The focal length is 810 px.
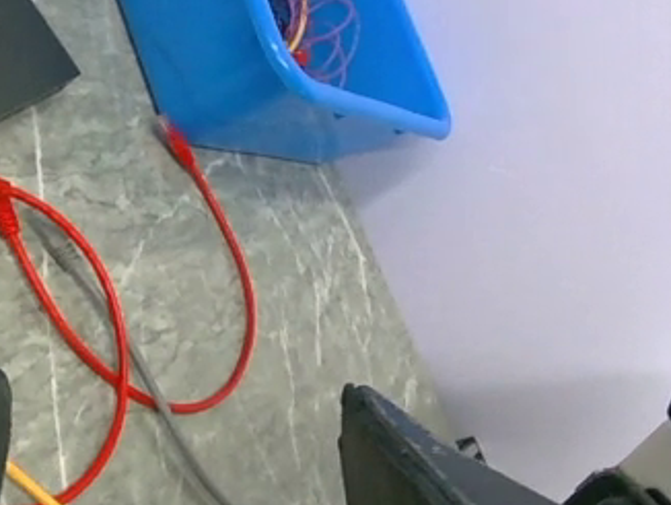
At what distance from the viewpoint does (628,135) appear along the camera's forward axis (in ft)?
2.489

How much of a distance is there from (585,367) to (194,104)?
449 millimetres

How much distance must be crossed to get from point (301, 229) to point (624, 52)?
0.317m

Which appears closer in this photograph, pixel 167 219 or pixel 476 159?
pixel 167 219

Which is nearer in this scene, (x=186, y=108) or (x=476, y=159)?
(x=186, y=108)

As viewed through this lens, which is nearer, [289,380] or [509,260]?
[289,380]

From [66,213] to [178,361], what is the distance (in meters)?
0.118

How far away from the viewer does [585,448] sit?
800 mm

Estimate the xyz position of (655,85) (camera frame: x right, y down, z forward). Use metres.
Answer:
(0.268, -0.141, 0.746)

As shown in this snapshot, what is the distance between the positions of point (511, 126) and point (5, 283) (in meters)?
0.530

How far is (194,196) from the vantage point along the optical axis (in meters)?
0.601

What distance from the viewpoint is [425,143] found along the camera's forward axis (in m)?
0.834

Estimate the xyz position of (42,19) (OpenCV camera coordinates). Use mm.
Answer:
(-183, -146, 490)

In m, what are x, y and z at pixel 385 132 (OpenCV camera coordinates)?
(0.040, -0.101, 0.713)

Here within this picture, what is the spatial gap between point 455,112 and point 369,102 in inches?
8.83

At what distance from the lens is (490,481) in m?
0.100

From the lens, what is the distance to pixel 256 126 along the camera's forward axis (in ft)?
2.005

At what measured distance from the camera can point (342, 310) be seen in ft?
2.390

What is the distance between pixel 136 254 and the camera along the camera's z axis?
1.699ft

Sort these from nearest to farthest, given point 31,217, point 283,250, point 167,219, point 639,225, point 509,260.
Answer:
point 31,217 → point 167,219 → point 283,250 → point 639,225 → point 509,260

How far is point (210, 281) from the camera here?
1.890 feet

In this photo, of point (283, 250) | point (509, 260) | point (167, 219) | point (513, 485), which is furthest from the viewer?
point (509, 260)

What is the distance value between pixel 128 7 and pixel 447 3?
1.092 ft
